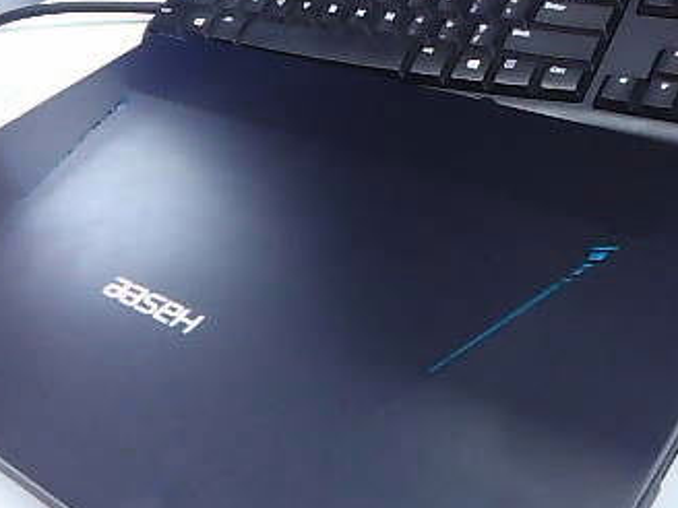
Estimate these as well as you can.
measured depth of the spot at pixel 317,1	52.2 cm
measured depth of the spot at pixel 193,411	30.3 cm
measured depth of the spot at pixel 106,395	31.6 cm
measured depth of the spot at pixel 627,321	29.7 cm
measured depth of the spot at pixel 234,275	35.1 cm
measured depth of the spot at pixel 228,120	44.1 cm
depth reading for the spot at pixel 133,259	37.1 cm
